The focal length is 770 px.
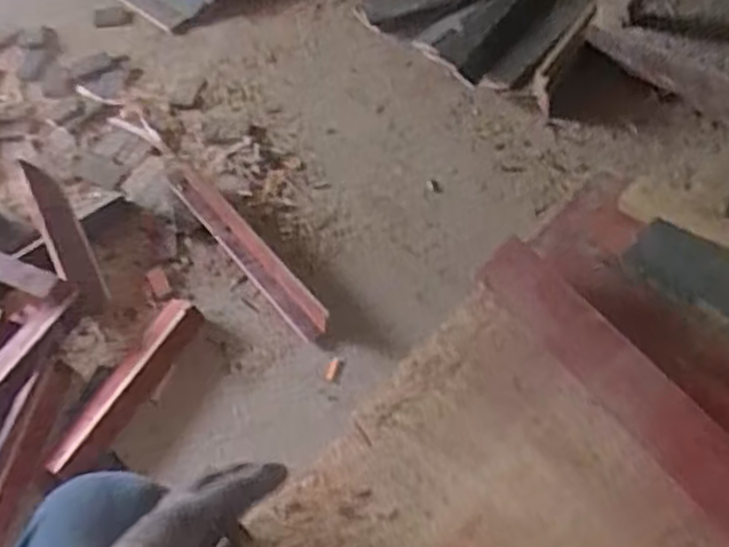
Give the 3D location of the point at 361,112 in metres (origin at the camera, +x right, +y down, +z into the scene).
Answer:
(-0.009, -0.400, 1.912)

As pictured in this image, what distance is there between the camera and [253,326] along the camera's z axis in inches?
60.17

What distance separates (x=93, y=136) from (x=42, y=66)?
0.443 meters

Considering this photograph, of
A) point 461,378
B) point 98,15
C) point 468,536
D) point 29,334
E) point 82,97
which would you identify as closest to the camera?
point 468,536

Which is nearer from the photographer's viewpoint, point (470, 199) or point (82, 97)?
point (470, 199)

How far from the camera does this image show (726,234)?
0.689 m

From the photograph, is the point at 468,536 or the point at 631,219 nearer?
the point at 468,536

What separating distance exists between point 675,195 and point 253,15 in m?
1.656

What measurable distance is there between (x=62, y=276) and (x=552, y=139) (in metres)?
1.097

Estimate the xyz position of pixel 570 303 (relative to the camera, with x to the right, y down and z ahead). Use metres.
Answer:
(0.162, 0.024, 0.604)

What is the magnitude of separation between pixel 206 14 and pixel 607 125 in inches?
46.29

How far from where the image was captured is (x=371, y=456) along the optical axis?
0.606 metres

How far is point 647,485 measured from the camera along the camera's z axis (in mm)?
561

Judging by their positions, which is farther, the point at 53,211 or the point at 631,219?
the point at 53,211

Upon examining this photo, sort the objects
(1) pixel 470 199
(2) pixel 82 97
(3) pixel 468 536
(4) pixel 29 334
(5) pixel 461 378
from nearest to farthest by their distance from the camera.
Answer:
(3) pixel 468 536 → (5) pixel 461 378 → (4) pixel 29 334 → (1) pixel 470 199 → (2) pixel 82 97

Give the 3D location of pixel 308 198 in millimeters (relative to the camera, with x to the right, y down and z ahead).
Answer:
(-122, -164, 1675)

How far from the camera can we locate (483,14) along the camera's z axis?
6.560 feet

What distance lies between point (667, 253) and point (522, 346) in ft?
0.521

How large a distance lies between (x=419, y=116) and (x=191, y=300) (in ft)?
2.324

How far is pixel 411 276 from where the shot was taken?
1591mm

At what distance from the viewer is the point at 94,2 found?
2352 mm

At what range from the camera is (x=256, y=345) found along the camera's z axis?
4.858 ft

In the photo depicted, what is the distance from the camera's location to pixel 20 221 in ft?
5.884
